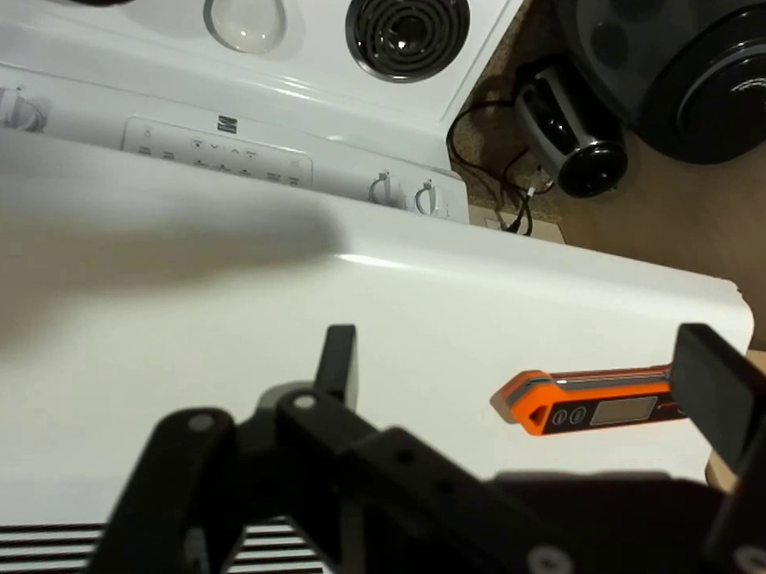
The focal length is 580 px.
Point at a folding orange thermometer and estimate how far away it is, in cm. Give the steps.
Position in the image: (554, 403)
Endpoints: (586, 371), (589, 429)
Size in the image = √((589 - 586)² + (429 - 371)²) = 58 px
Real size ≈ 3.9 cm
Depth = focal length · real size / size in the image = 580 · 3.9 / 58 = 39.0 cm
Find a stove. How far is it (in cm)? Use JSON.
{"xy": [342, 76], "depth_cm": 93.5}
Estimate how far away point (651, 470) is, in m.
0.462
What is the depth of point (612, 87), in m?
0.788
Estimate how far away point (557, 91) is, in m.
0.929
